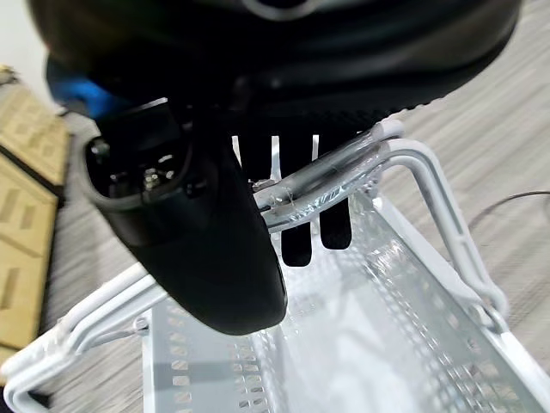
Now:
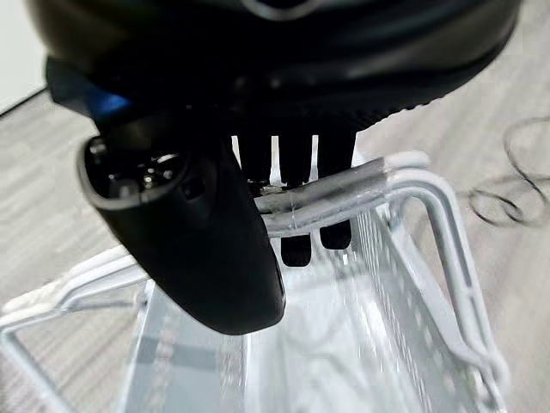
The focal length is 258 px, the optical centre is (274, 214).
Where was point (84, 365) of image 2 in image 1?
hidden
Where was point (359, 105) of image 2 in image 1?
on the gripper
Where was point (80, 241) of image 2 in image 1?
hidden
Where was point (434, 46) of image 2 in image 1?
on the gripper
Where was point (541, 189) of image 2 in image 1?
out of view
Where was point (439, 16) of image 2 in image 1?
on the gripper
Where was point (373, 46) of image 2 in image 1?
on the gripper
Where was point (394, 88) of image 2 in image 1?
on the gripper
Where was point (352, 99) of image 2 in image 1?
on the gripper
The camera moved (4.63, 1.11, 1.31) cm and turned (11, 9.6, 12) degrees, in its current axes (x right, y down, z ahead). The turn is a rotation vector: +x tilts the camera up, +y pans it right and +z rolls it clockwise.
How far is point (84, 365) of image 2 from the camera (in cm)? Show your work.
Match in image 1: hidden, so can't triangulate
Depth ~ 54.8 cm
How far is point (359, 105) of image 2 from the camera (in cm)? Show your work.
Match in image 1: it moves with the camera, so can't triangulate
Depth ~ 5.8 cm
